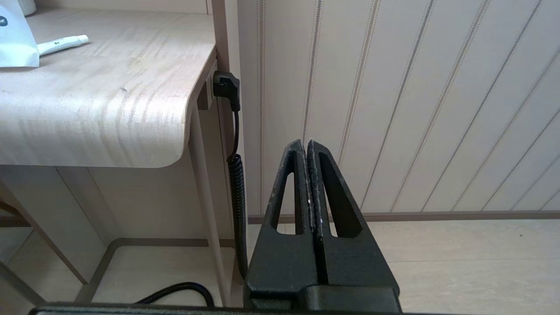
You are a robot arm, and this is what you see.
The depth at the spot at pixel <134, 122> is 249 mm.
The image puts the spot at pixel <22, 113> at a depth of 241 mm.
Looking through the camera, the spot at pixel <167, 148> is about 252 mm away.
